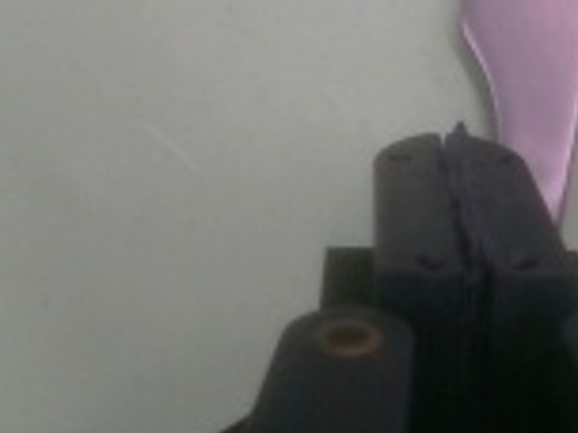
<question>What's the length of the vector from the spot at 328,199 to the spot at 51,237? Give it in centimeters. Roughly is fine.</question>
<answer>5 cm</answer>
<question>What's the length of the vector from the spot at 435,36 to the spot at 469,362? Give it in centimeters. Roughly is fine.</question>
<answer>7 cm</answer>
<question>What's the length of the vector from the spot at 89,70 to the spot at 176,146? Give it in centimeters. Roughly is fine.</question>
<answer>2 cm</answer>
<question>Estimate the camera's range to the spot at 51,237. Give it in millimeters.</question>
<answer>146 mm</answer>
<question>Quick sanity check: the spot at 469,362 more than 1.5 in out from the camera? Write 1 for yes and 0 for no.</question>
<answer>1</answer>
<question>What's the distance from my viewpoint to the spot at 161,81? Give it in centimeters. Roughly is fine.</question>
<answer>14 cm</answer>
